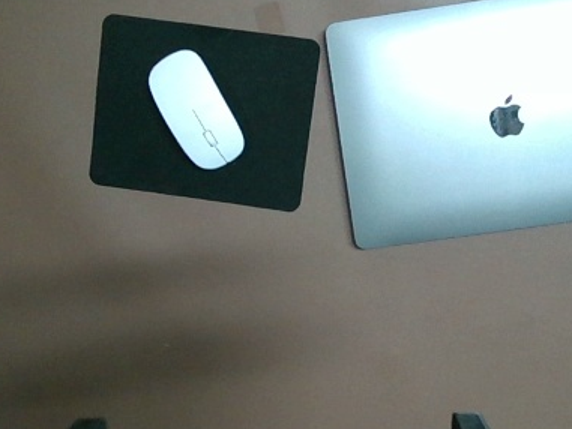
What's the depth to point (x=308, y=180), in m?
about 0.551 m
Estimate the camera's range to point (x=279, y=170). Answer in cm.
about 55.1 cm
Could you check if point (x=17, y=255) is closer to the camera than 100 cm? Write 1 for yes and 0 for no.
1
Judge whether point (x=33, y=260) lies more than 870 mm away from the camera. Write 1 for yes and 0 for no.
0
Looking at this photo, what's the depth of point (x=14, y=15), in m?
about 0.558 m
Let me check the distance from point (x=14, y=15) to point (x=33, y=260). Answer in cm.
about 23.6 cm
